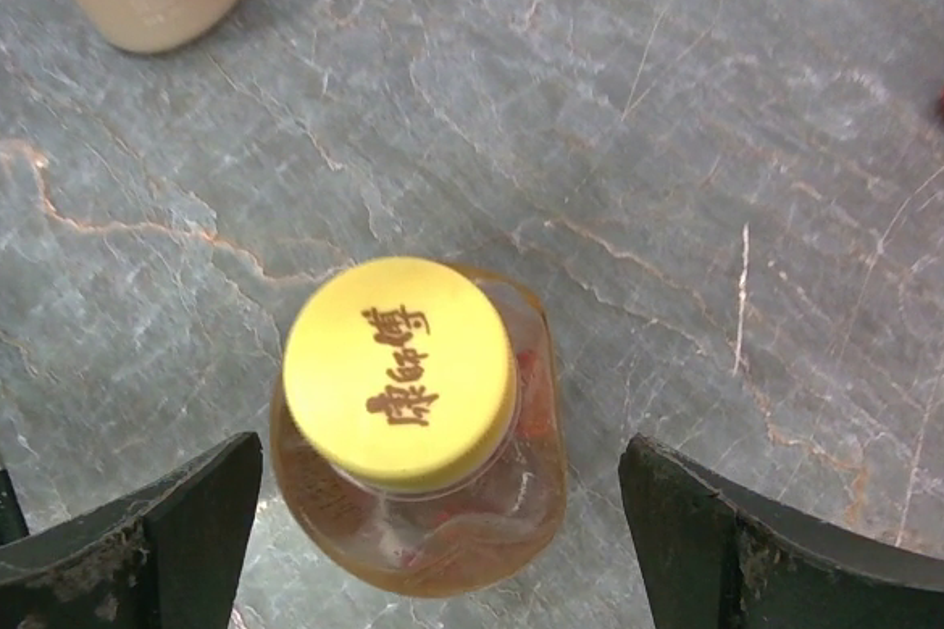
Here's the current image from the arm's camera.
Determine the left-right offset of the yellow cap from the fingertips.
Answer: left: 0.4cm
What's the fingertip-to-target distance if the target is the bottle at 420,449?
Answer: approximately 7.3cm
